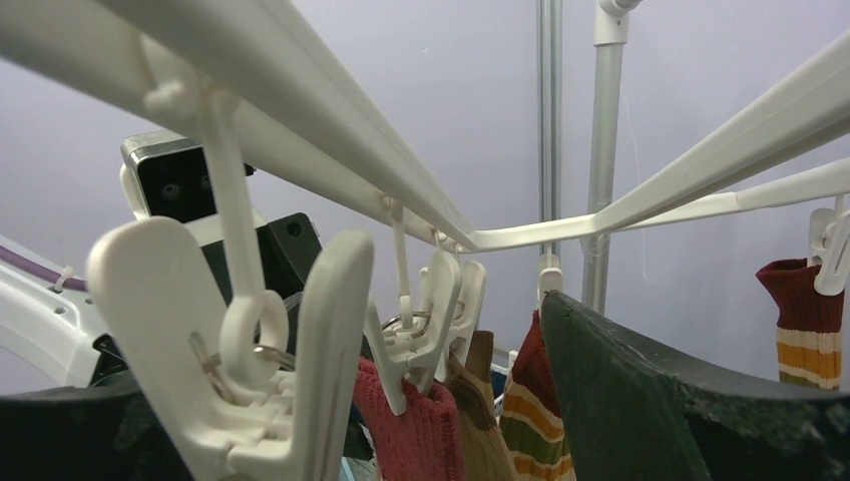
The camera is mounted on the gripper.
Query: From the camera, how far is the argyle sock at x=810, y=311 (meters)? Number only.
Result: 0.173
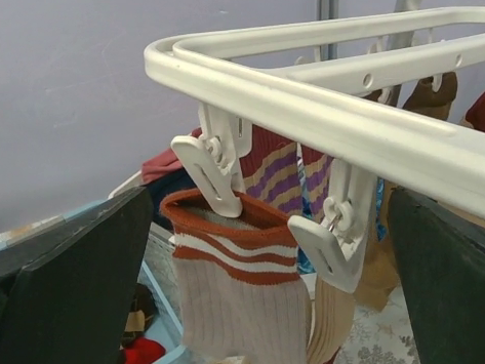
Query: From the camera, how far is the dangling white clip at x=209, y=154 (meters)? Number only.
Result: 0.192
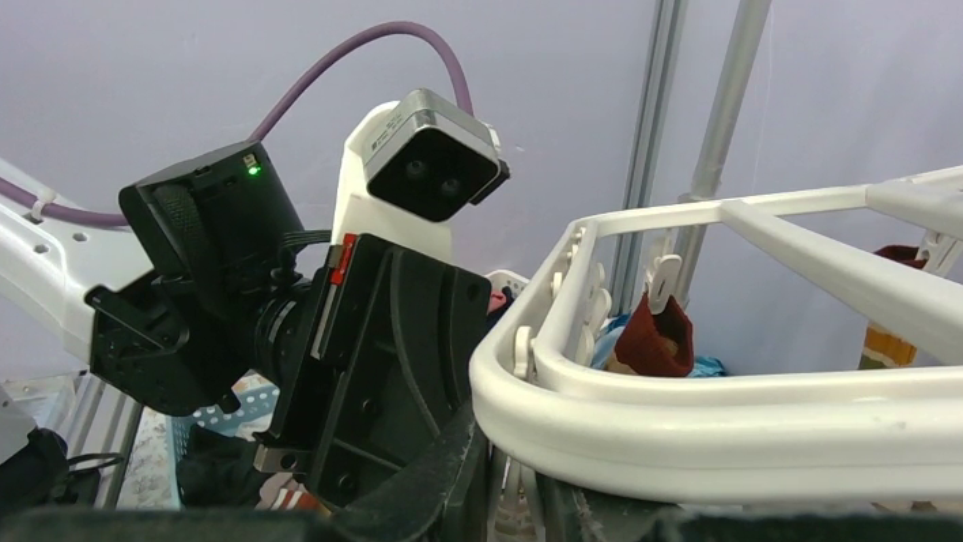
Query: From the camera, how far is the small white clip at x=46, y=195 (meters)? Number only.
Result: 0.317
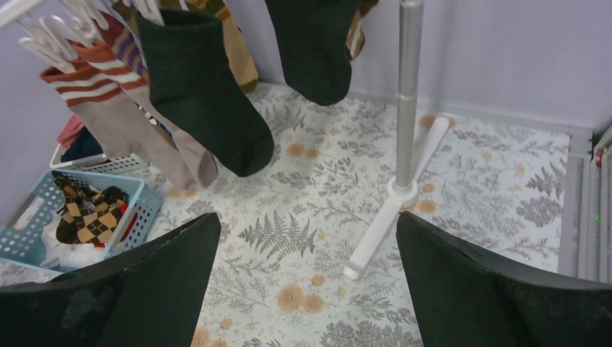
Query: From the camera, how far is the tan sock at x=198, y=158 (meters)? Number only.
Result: 0.459
